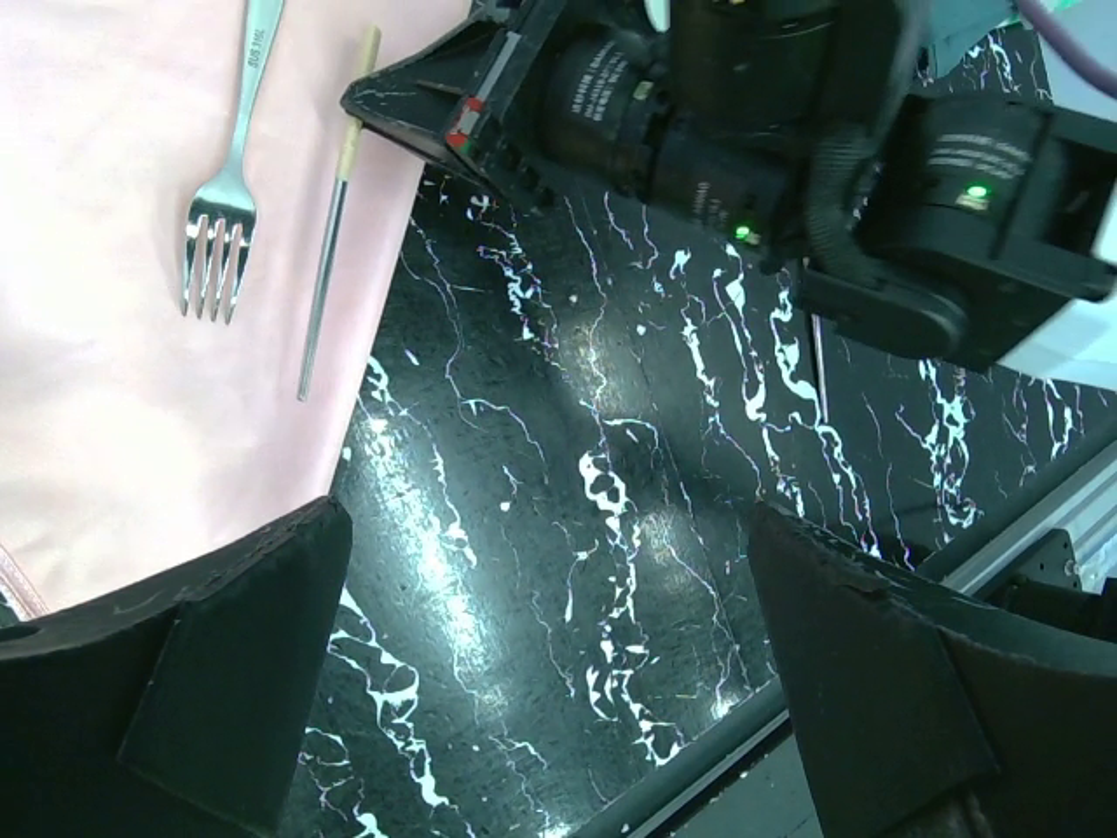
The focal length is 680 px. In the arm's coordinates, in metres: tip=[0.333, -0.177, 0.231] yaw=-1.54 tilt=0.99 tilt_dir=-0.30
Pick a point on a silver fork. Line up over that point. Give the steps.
Silver fork: at (222, 205)
Spot straight below the gripper: (363, 478)
Gap right in the picture: about -0.069 m
Gap up in the picture: about 0.125 m
Picture right, in the arm's axes = (cos(yaw), sin(yaw)) = (cos(-1.54), sin(-1.54)) = (0.031, -1.000)
Picture up, in the arm's axes = (-sin(yaw), cos(yaw)) = (1.000, 0.031)
Move = gap right * picture right + gap up * picture up = -0.069 * (0.031, -1.000) + 0.125 * (1.000, 0.031) = (0.123, 0.073) m
Target = tip + move = (0.333, -0.177) + (0.123, 0.073) = (0.456, -0.104) m
Length of the move = sqrt(0.123^2 + 0.073^2) = 0.143 m
Lined up before moving (within 0.02 m)? 0.143 >= 0.02, so no
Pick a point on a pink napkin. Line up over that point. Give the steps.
Pink napkin: at (157, 435)
Spot straight below the gripper: (363, 478)
Gap right in the picture: about -0.091 m
Gap up in the picture: about 0.020 m
Picture right, in the arm's axes = (cos(yaw), sin(yaw)) = (cos(-1.54), sin(-1.54)) = (0.031, -1.000)
Picture up, in the arm's axes = (-sin(yaw), cos(yaw)) = (1.000, 0.031)
Move = gap right * picture right + gap up * picture up = -0.091 * (0.031, -1.000) + 0.020 * (1.000, 0.031) = (0.017, 0.092) m
Target = tip + move = (0.333, -0.177) + (0.017, 0.092) = (0.350, -0.085) m
Length of the move = sqrt(0.017^2 + 0.092^2) = 0.094 m
Lined up before moving (within 0.02 m)? 0.094 >= 0.02, so no
